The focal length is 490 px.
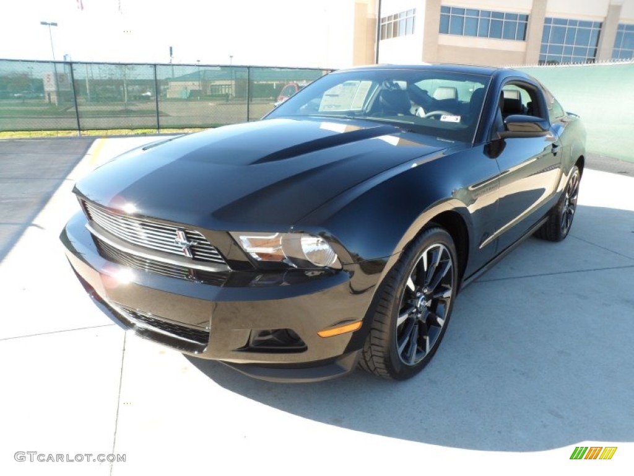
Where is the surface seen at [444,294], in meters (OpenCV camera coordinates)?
(0.69, 0.31, 2.68)

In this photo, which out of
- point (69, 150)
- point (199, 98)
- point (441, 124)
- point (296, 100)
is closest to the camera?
point (441, 124)

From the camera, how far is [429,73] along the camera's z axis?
356cm

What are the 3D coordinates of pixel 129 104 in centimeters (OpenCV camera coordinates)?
(-509, -363, 1344)

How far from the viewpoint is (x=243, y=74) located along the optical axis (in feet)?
47.5

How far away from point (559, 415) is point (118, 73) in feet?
45.9

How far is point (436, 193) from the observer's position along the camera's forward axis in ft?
7.89

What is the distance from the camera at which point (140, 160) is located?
2646mm

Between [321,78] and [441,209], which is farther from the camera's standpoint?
[321,78]

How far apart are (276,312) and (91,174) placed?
148 centimetres

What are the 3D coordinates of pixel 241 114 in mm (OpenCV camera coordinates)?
(-2263, -3715, 14867)

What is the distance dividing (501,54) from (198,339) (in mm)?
41444

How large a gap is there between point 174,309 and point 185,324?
80 mm

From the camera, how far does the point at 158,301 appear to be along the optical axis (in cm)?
207

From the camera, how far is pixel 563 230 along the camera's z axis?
487 cm

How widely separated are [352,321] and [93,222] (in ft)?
4.94

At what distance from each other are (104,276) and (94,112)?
1242 cm

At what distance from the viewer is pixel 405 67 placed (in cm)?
370

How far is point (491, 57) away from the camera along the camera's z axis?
3759cm

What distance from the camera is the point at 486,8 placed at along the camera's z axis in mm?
36188

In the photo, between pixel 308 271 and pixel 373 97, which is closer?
pixel 308 271

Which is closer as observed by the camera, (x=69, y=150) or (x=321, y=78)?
(x=321, y=78)

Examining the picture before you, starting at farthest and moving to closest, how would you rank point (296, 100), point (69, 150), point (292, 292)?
point (69, 150), point (296, 100), point (292, 292)
